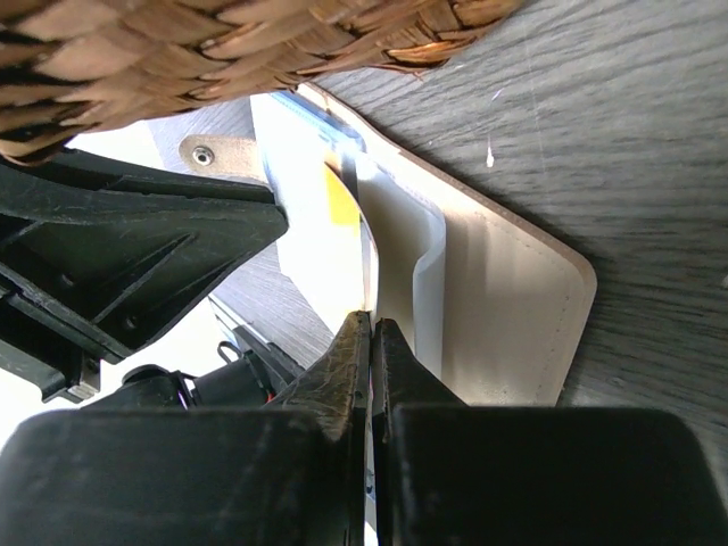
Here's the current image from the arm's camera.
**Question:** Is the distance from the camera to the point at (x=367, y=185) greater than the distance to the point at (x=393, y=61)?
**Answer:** Yes.

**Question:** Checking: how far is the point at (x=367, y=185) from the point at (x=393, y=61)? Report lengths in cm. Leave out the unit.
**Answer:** 5.6

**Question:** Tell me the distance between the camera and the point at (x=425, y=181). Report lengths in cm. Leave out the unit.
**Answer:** 12.1

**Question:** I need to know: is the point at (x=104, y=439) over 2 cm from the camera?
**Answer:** Yes.

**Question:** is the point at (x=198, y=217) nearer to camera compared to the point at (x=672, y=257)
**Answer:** No.

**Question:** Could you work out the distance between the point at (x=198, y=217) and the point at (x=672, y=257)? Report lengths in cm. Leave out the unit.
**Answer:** 15.5

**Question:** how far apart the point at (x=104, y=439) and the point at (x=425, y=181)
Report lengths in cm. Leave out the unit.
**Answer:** 9.9

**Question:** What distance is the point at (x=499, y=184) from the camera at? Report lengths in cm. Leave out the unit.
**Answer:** 10.1

